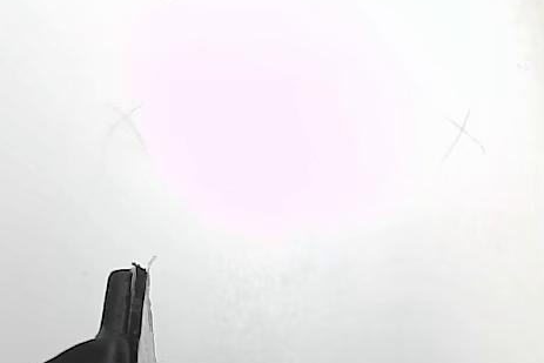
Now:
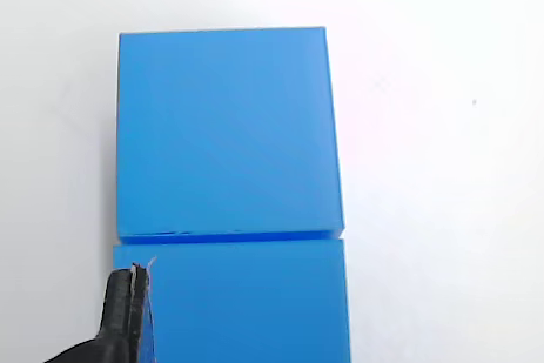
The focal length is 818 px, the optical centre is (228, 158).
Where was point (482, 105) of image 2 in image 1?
out of view
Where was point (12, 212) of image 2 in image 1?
out of view
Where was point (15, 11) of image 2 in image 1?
out of view
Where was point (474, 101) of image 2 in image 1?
out of view
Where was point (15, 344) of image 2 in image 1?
out of view
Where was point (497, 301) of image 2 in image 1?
out of view
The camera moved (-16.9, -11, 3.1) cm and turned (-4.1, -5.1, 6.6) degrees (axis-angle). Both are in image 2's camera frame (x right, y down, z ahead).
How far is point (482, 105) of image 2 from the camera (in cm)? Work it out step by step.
In image 1: out of view, so can't triangulate
Depth ≈ 24.1 cm
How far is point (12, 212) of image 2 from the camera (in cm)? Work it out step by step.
In image 1: out of view, so can't triangulate
Depth ≈ 23.0 cm
